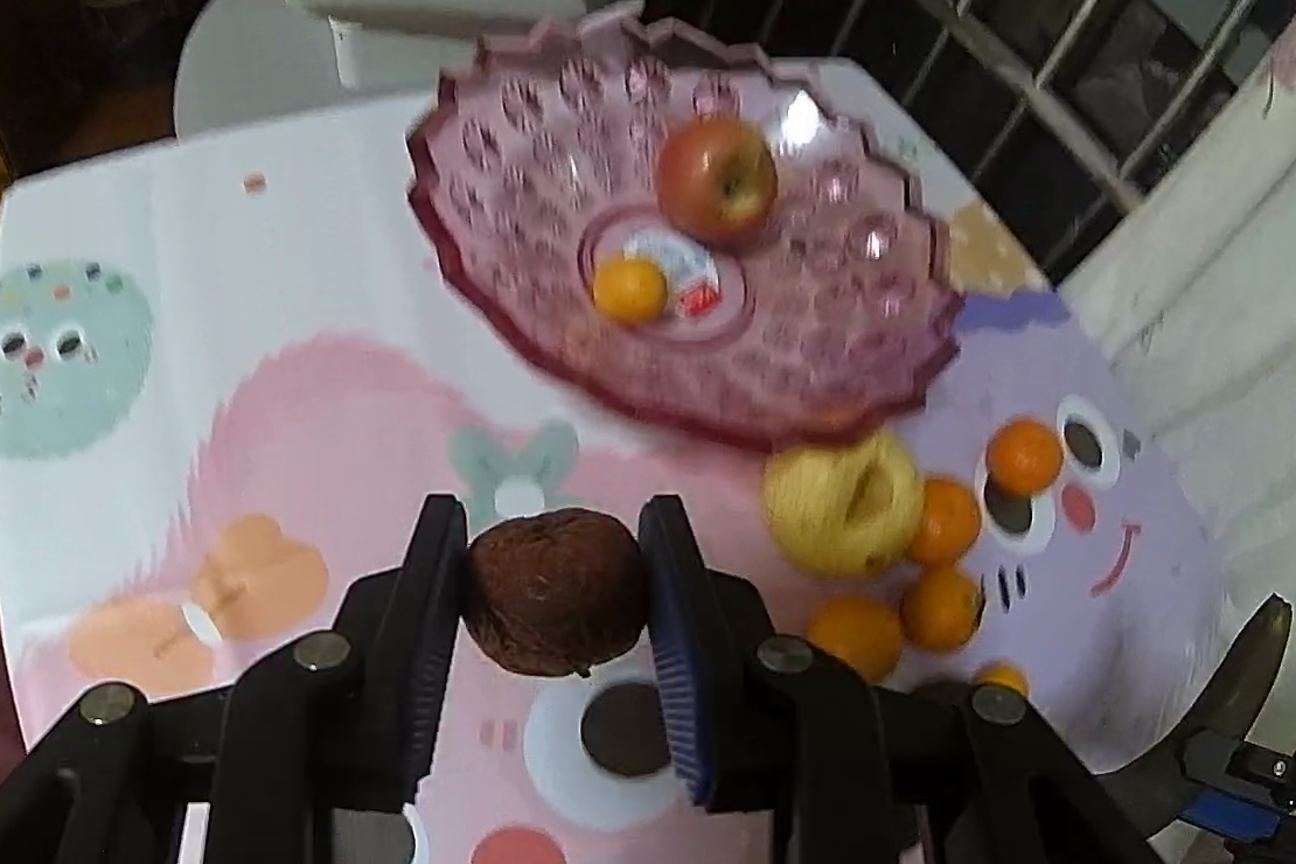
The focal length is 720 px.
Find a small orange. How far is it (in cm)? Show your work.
Pixel: (628, 291)
Edges: (594, 272), (665, 308)
Size in the image = sqrt((665 - 594)^2 + (308 - 272)^2) = 80 px
Real size ≈ 3.7 cm
Depth = focal length * real size / size in the image = 720 * 3.7 / 80 = 33.3 cm
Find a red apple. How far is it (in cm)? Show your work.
Pixel: (716, 180)
Edges: (717, 113), (717, 246)
Size in the image = 246 - 113 = 133 px
Real size ≈ 6.9 cm
Depth = focal length * real size / size in the image = 720 * 6.9 / 133 = 37.4 cm
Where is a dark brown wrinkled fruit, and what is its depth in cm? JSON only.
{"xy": [555, 589], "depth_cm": 10.5}
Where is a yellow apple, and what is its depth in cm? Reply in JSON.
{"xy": [838, 501], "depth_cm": 25.5}
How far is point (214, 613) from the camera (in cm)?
24.1
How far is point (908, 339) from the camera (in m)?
0.31
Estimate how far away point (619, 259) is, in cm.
33.7
